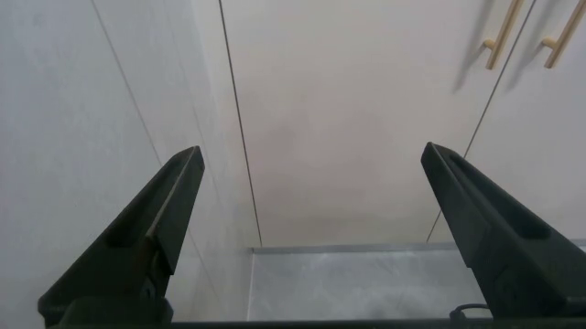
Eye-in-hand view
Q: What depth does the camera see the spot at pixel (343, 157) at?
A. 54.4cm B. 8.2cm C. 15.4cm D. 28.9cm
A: A
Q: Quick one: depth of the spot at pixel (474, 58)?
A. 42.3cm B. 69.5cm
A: A
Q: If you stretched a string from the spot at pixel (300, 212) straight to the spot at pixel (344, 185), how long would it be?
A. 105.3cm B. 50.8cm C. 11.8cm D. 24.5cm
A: C
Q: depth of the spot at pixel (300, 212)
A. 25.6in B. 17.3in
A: A
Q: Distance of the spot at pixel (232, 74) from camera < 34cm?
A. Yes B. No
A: B
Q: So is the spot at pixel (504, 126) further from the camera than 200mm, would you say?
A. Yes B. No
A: A
